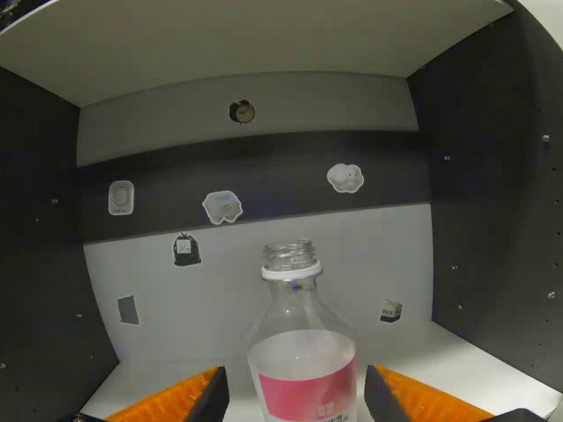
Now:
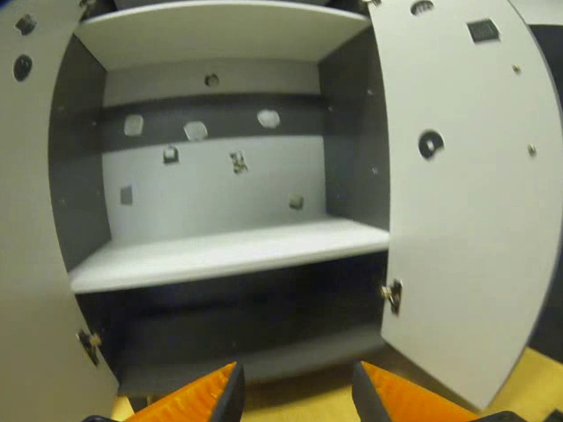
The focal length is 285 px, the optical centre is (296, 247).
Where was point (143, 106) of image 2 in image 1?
[136, 163]
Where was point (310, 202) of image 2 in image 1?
[410, 310]
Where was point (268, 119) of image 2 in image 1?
[343, 178]
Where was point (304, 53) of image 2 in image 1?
[387, 60]
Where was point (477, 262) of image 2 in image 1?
out of view
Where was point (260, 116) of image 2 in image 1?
[332, 174]
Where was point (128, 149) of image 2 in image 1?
[120, 238]
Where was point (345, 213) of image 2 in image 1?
[470, 335]
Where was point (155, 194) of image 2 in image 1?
[169, 308]
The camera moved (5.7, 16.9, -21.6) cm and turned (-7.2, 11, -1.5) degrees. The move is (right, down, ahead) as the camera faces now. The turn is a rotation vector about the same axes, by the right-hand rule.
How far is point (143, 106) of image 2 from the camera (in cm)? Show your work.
Match in image 1: (136, 163)
Lens distortion: too large to triangulate
Estimated depth ~ 46.5 cm
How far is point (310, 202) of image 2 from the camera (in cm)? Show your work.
Match in image 1: (410, 310)
Lens distortion: too large to triangulate
Estimated depth ~ 63.3 cm
